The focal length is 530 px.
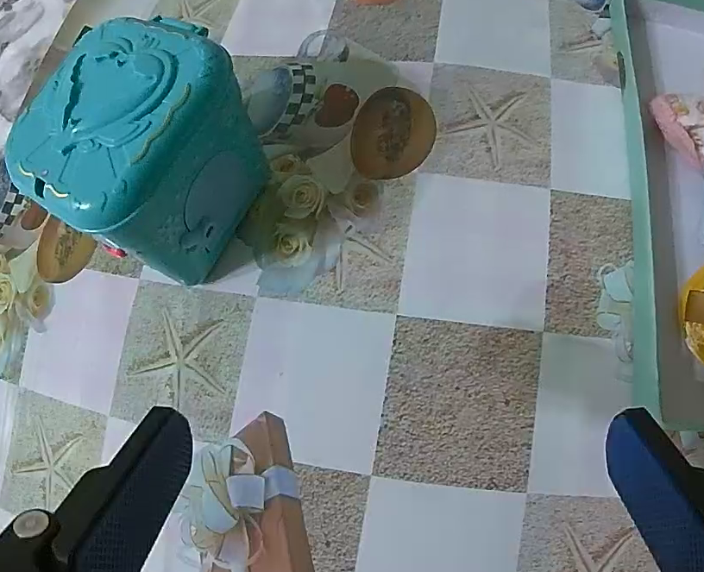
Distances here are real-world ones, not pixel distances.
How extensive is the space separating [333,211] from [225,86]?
0.083 m

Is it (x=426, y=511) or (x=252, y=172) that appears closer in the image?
(x=426, y=511)

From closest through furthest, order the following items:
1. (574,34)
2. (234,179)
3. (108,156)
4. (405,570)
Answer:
(108,156)
(405,570)
(234,179)
(574,34)

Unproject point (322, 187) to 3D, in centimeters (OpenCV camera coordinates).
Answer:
(-1.4, -4.5, 24.2)

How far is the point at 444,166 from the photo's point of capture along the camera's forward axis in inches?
9.30

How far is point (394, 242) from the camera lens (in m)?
0.229

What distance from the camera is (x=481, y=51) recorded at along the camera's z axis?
25.3 cm

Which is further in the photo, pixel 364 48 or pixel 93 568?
pixel 364 48

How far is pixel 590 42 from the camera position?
24.8cm

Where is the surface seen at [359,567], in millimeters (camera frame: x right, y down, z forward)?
(1, 111, 188)

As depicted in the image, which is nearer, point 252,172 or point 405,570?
point 405,570

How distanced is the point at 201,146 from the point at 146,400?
0.389 ft

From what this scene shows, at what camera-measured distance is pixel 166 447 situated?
3.93 inches

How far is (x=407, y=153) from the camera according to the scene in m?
0.241

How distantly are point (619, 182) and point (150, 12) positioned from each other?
0.299 meters

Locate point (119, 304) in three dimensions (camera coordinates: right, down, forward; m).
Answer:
(-0.112, 0.009, 0.239)

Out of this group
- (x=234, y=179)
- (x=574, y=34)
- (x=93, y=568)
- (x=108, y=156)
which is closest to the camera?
(x=93, y=568)

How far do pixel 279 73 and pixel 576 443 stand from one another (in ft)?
0.757

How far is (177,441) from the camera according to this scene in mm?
105

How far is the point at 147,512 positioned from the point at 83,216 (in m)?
0.105

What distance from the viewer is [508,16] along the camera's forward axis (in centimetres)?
25.9

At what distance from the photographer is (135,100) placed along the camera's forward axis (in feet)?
0.527

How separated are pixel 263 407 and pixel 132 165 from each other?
11.2 cm
